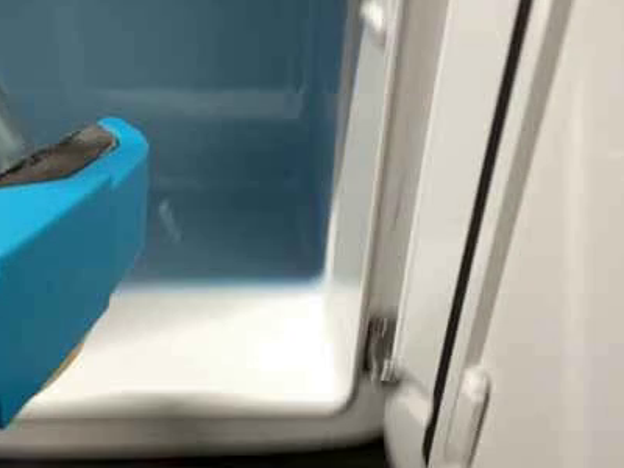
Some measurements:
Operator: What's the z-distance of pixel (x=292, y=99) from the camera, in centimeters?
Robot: 44.0 centimeters
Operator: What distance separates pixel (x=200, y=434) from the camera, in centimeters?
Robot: 29.9 centimeters
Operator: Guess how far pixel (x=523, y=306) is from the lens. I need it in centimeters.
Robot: 21.2 centimeters
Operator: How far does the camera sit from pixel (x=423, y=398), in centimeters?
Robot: 25.9 centimeters
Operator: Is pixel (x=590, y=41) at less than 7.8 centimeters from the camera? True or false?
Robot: false
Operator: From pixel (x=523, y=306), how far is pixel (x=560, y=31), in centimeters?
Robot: 7.9 centimeters
